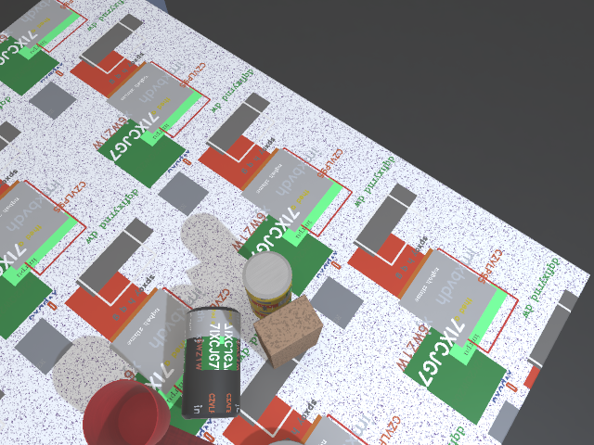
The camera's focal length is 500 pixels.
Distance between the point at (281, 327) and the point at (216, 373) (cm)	10.8
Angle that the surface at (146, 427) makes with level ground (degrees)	0
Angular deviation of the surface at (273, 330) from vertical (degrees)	90
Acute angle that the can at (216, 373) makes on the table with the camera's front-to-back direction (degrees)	4
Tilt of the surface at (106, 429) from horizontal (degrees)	84
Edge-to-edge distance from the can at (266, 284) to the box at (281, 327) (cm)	1.3
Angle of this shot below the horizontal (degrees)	68
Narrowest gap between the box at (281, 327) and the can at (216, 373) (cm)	2.1
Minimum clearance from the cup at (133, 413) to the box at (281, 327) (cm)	12.3
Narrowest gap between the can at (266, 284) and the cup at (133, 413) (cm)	14.0
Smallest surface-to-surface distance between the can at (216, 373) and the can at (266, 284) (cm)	1.6
